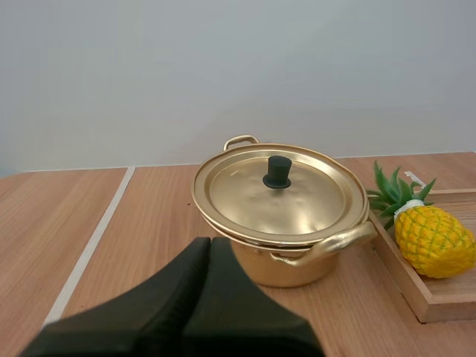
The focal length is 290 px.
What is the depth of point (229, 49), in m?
0.405
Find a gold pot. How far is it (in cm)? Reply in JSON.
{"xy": [275, 271], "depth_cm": 25.2}
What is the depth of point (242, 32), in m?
0.395
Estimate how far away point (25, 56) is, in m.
0.392
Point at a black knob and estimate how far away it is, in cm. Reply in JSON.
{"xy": [279, 171], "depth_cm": 27.2}
